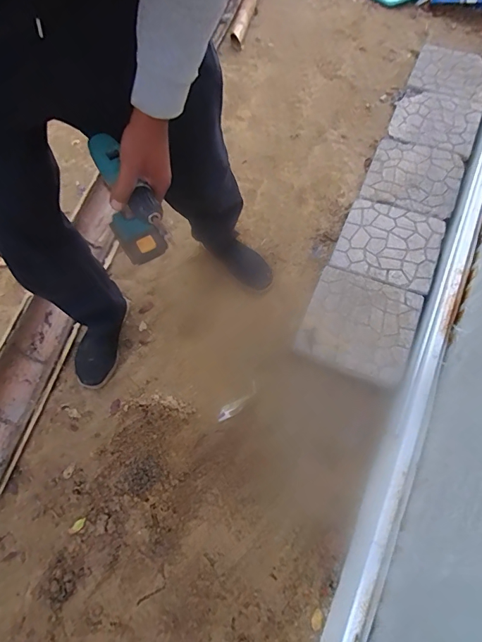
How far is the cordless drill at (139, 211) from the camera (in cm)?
66.0
